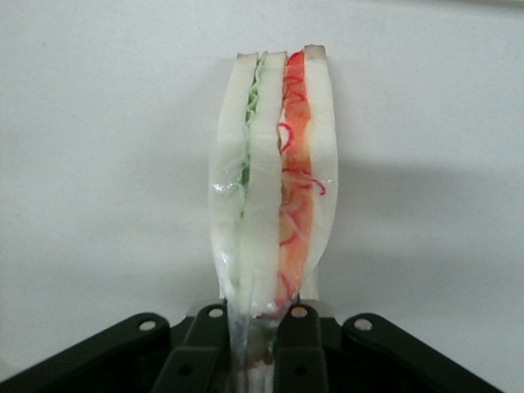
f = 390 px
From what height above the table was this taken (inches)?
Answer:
8.7 inches.
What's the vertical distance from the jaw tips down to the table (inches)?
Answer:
2.7 inches.
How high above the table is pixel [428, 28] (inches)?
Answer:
0.0 inches.
